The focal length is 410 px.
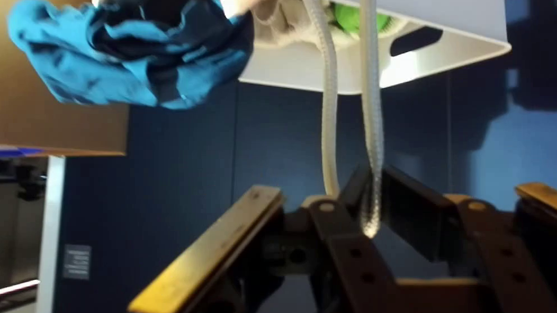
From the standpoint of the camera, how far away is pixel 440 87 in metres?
0.993

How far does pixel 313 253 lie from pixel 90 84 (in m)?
0.314

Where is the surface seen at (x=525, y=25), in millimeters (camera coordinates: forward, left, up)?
(923, -578, 307)

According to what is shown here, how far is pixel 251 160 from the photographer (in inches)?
46.10

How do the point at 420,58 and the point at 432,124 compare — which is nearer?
the point at 420,58

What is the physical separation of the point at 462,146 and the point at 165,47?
0.825 metres

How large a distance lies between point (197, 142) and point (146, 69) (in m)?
0.884

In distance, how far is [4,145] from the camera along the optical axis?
1.744ft

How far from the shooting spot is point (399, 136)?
1.028 m

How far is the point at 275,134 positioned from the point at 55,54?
814mm

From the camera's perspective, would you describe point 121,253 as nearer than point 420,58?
No

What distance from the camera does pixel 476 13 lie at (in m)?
0.371

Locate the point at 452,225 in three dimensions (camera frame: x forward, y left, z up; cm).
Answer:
(12.8, -5.5, -2.2)

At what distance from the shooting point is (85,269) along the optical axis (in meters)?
1.371

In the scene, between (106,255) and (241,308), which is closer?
(241,308)

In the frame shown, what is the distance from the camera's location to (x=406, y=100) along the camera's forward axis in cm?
102.3

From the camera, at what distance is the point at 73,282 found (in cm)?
138.5

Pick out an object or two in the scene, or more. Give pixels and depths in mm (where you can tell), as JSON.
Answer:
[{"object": "white shoelace", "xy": [331, 90]}, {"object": "blue cloth", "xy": [136, 67], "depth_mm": 349}]
